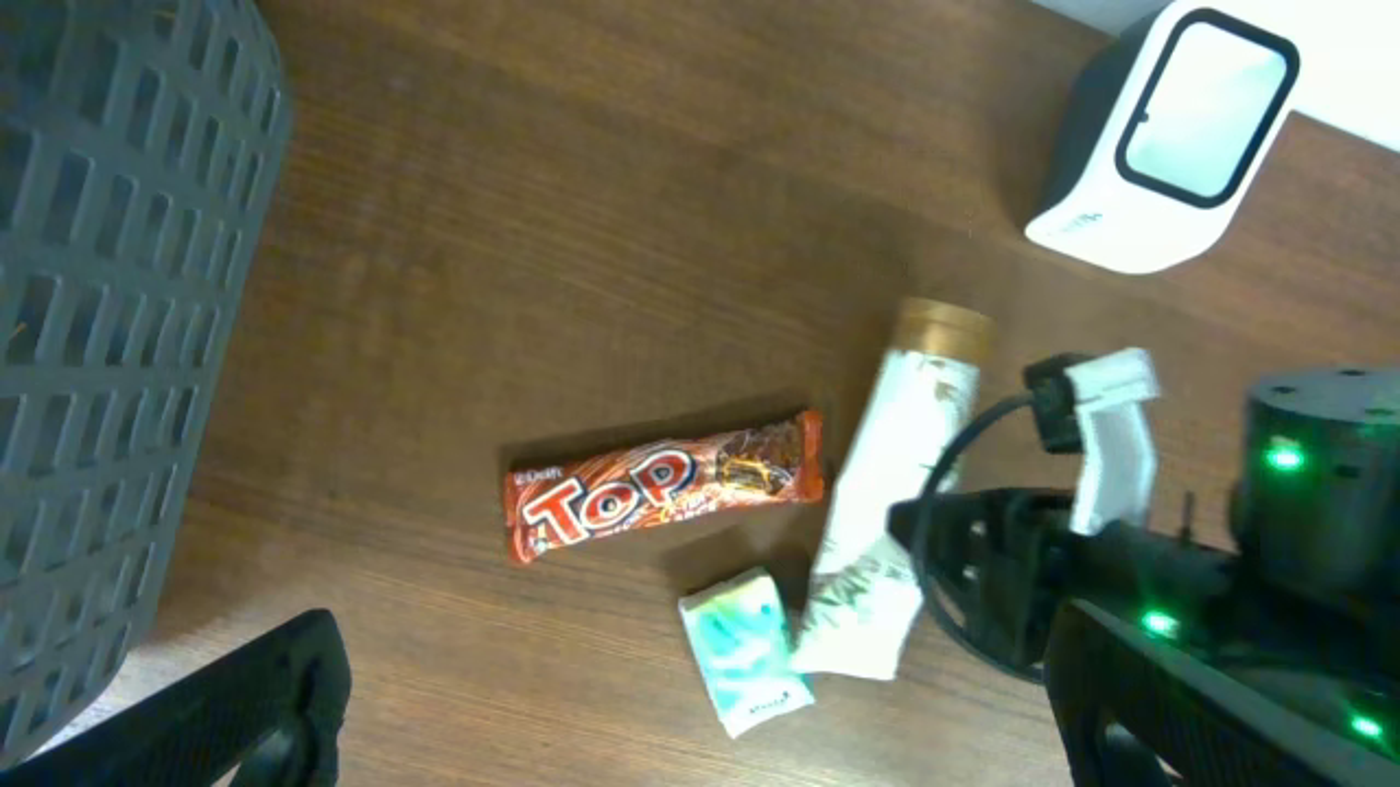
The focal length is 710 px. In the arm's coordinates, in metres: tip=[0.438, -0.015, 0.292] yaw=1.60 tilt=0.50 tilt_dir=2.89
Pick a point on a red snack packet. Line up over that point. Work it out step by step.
Red snack packet: pixel (652, 484)
Going straight down, the gripper lands at: (618, 470)
Error right in the picture: about 0.018 m
Error up in the picture: about -0.007 m
Picture right, in the arm's axes = (cos(yaw), sin(yaw)) = (cos(1.60), sin(1.60)) = (-0.029, 1.000)
Picture up, in the arm's axes = (-sin(yaw), cos(yaw)) = (-1.000, -0.029)
Move = error right * picture right + error up * picture up = 0.018 * (-0.029, 1.000) + (-0.007) * (-1.000, -0.029) = (0.006, 0.018) m
Goal = tip + move = (0.438, -0.015) + (0.006, 0.018) = (0.444, 0.003) m
Distance to move = sqrt(0.006^2 + 0.018^2) = 0.019 m
Lined up to begin with (within 0.02 m)? 0.019 < 0.02, so yes
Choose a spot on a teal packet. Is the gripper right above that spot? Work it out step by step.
Teal packet: pixel (731, 613)
Going straight down, the gripper lands at: (618, 470)
Error right in the picture: about 0.062 m
Error up in the picture: about -0.078 m
Picture right, in the arm's axes = (cos(yaw), sin(yaw)) = (cos(1.60), sin(1.60)) = (-0.029, 1.000)
Picture up, in the arm's axes = (-sin(yaw), cos(yaw)) = (-1.000, -0.029)
Move = error right * picture right + error up * picture up = 0.062 * (-0.029, 1.000) + (-0.078) * (-1.000, -0.029) = (0.076, 0.064) m
Goal = tip + move = (0.438, -0.015) + (0.076, 0.064) = (0.514, 0.049) m
Distance to move = sqrt(0.076^2 + 0.064^2) = 0.099 m
Lined up (within 0.02 m)? 0.099 >= 0.02, so no
